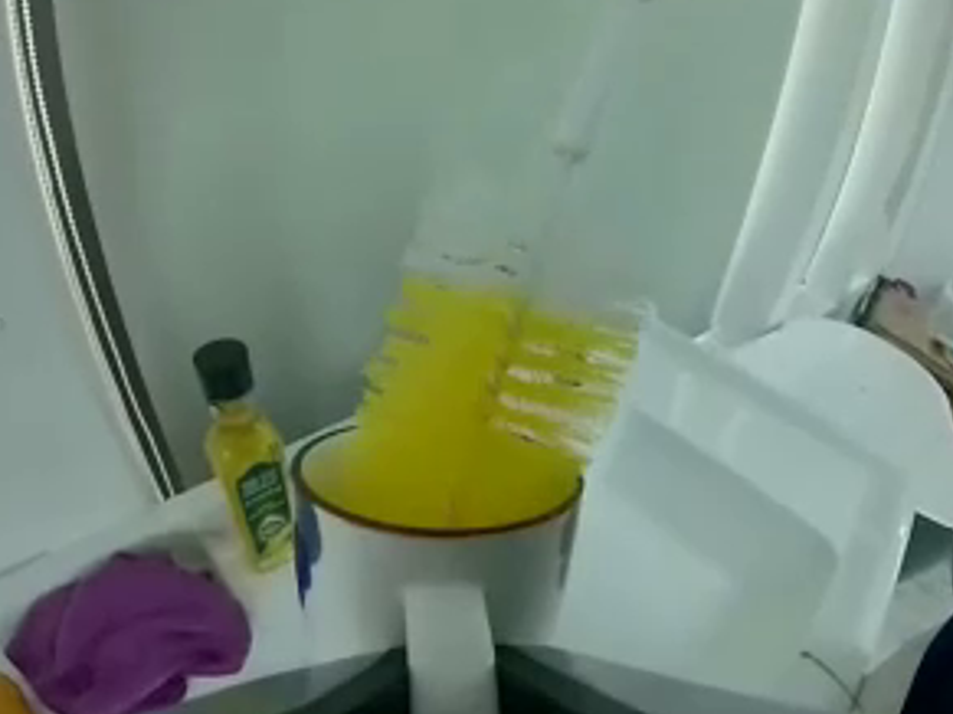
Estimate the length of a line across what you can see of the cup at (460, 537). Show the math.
Real size: about 6.7 cm
Endpoints: (295, 545), (573, 533)
Apparent size = sqrt((573 - 295)^2 + (545 - 533)^2) = 278 px
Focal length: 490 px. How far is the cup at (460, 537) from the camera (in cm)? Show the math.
Distance = focal length * real size / apparent size = 490 * 6.7 / 278 = 11.8 cm
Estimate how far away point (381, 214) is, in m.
0.565
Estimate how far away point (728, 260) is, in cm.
141.9
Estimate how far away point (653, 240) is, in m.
1.018
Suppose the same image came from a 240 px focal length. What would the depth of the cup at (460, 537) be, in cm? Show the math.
Distance = focal length * real size / apparent size = 240 * 6.7 / 278 = 5.8 cm
